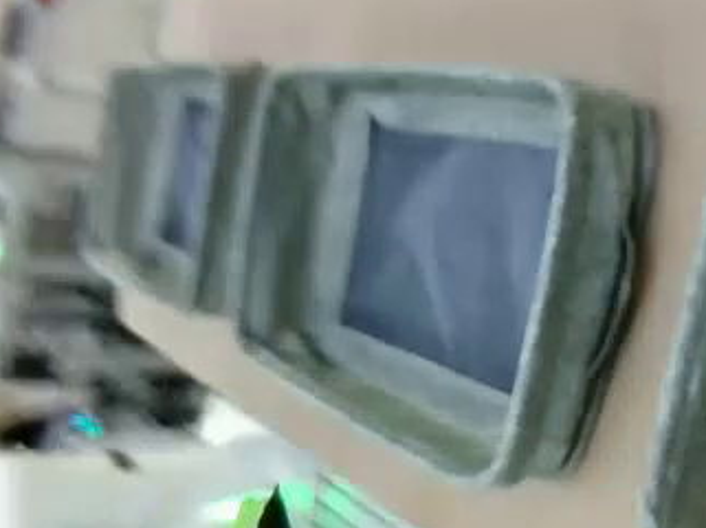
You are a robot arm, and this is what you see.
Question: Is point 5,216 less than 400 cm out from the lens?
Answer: Yes.

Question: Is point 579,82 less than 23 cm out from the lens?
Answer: No.

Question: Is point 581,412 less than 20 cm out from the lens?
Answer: No.

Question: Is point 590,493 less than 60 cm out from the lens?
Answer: Yes.

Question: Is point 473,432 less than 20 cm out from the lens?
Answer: No.

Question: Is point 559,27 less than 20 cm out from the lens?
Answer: No.

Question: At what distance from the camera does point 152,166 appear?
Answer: Roughly 90.3 cm from the viewpoint.

